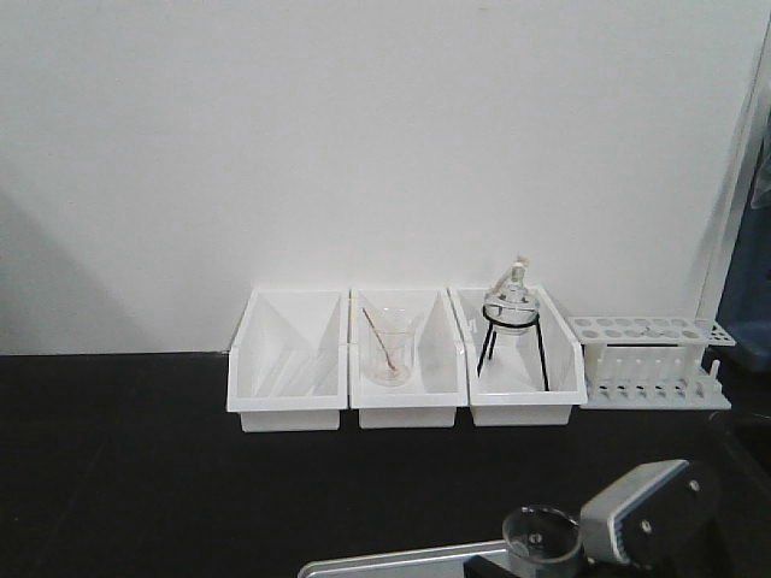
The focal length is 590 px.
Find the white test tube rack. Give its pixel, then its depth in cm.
(630, 361), 89.5 cm
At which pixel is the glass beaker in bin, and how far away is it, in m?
(392, 332), 0.969 m
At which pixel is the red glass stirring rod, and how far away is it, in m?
(390, 364), 0.928 m
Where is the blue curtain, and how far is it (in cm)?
(742, 325), 96.6 cm
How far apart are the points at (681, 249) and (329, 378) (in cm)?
59.9
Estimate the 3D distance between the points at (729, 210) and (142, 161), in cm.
88.7
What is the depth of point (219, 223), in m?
0.90
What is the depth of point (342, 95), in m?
0.83
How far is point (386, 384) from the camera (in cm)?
90.4
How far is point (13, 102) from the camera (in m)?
0.82
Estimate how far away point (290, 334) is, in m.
0.97
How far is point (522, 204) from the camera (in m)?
0.91
